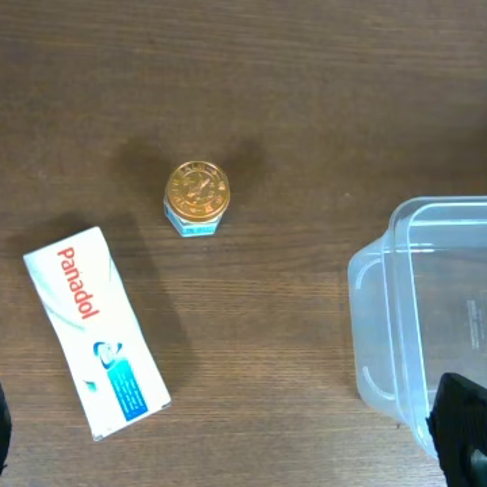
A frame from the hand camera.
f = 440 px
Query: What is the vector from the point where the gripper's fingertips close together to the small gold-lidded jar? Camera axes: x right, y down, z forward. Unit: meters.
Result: (-0.016, -0.069, 0.176)
